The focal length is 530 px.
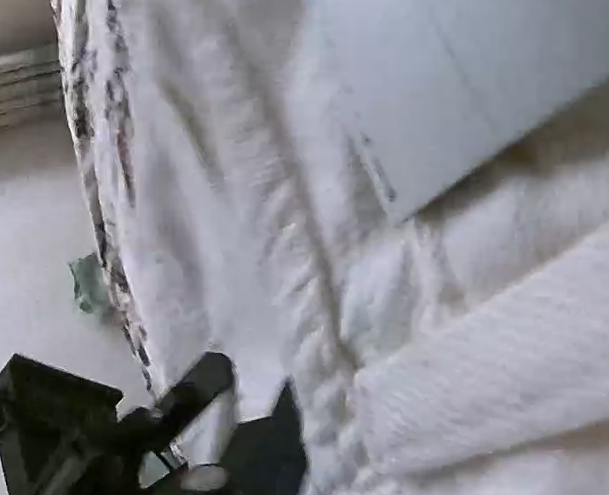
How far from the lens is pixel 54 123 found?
1.726 metres

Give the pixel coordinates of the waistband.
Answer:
(586, 347)

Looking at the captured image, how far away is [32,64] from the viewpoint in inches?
62.41

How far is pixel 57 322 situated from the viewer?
1.714 m

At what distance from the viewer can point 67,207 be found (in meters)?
1.932

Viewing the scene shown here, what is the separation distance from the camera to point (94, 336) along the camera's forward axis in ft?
5.674

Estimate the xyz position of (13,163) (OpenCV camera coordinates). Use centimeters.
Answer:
(-114.2, -31.0, 178.6)

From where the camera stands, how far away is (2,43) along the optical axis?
1456 millimetres

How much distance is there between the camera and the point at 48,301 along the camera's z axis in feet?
5.709

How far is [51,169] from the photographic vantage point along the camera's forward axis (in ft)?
6.263
